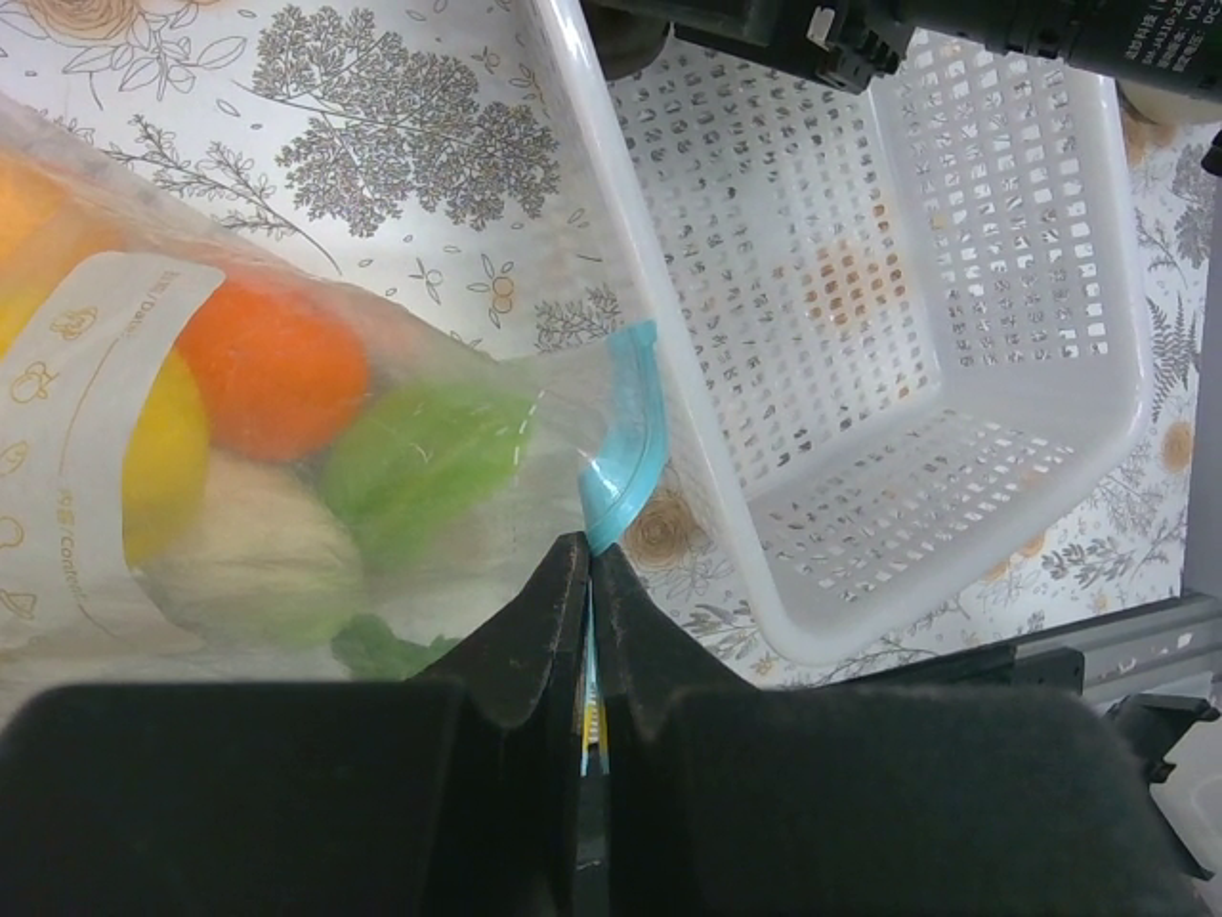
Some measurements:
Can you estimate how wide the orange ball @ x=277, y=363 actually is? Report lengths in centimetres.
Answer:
Around 6.0 cm.
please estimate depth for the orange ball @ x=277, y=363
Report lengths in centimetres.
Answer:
Around 25.5 cm.
